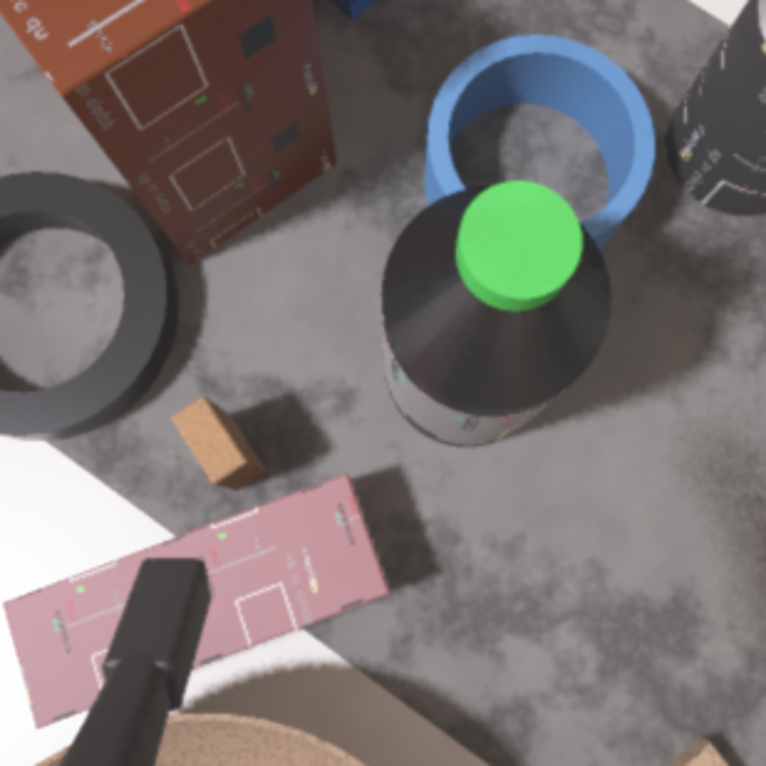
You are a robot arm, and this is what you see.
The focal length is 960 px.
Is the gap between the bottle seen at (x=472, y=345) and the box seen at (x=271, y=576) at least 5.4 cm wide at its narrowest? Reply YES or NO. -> NO
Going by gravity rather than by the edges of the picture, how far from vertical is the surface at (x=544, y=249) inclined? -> 90°
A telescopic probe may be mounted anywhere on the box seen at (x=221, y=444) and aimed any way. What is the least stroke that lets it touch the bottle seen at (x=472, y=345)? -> 6.0 cm
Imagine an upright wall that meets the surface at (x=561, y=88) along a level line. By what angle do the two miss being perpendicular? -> 90°
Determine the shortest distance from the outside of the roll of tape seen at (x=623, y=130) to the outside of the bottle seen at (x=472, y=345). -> 0.9 cm
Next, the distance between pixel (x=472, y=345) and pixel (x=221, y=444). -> 12.7 cm
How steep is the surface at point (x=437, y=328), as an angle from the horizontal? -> 59°
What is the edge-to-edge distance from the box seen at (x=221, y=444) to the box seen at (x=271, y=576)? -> 1.2 cm
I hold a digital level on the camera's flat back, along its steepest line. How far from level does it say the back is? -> 9°
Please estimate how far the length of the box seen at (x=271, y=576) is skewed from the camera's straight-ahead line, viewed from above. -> 74°
